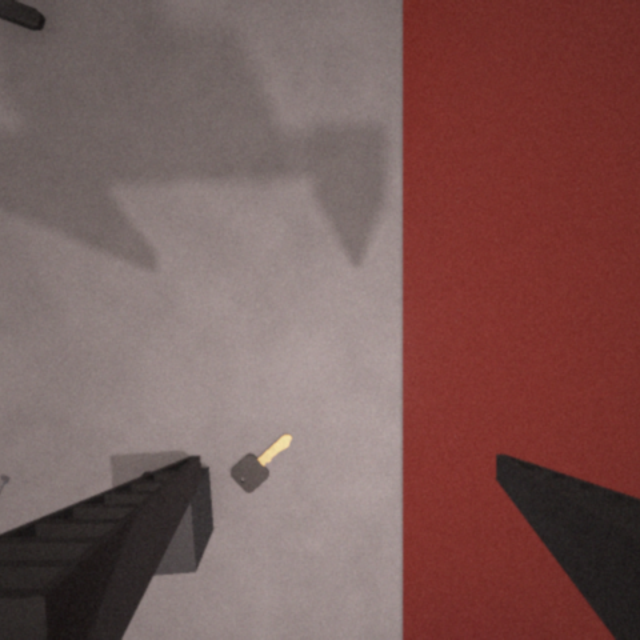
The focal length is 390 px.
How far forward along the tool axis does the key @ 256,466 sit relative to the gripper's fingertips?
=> 169 millimeters.
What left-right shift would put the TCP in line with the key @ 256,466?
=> 62 millimeters left.
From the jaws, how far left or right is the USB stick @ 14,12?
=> 241 millimeters left.
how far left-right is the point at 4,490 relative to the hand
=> 265 millimeters left.
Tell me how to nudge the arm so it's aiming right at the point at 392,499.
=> 50 millimeters right, then 106 millimeters down.
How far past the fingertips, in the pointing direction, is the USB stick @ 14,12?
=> 167 millimeters.
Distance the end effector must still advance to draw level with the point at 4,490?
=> 164 millimeters.
